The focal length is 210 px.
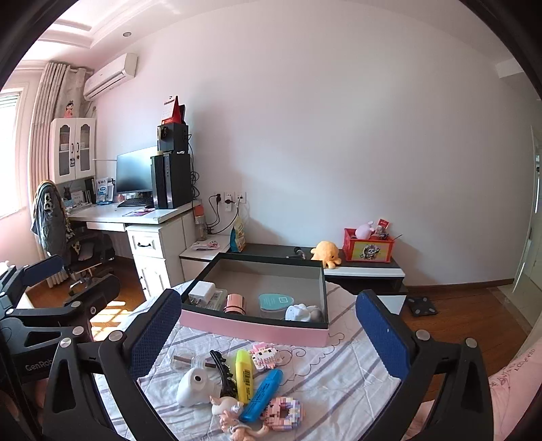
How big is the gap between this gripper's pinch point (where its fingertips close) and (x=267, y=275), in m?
0.42

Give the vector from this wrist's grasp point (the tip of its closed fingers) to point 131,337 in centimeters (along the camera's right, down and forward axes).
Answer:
(-5.6, 0.6, -6.6)

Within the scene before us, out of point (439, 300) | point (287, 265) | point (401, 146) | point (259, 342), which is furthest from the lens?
point (439, 300)

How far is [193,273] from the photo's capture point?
131.8 centimetres

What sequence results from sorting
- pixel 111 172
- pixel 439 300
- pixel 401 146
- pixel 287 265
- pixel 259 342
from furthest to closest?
pixel 111 172 > pixel 439 300 > pixel 401 146 > pixel 287 265 > pixel 259 342

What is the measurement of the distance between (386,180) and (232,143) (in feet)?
3.71

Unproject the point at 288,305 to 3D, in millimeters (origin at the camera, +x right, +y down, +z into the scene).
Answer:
(41, 138, 376)

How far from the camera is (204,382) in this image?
0.21 m

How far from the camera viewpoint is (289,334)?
316 millimetres

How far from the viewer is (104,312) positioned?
47.24 inches

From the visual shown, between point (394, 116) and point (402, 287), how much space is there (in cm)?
119.0

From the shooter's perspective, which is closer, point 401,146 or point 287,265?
point 287,265

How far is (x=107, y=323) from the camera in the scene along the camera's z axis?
1095mm

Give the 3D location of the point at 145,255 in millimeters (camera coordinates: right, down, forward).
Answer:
(-772, 144, 1160)

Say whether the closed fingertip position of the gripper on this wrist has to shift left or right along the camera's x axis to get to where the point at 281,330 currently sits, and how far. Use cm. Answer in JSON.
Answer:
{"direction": "right", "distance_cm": 2.3}

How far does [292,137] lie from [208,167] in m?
0.65

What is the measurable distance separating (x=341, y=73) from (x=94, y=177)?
260.7 centimetres

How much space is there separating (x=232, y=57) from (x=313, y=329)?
5.808ft

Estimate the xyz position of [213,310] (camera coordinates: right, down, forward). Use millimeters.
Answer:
(-92, 134, 333)

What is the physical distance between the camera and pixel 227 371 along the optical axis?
0.852 ft

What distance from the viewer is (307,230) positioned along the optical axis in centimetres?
148.1

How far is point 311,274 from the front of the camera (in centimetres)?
52.3

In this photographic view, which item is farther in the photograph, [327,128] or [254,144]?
[254,144]

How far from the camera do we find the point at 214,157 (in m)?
1.44

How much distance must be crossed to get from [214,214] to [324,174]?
85.3 cm

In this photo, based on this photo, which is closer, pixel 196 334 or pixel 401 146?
pixel 196 334

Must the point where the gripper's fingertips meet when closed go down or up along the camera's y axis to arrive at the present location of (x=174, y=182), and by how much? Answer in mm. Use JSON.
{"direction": "up", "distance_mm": 361}
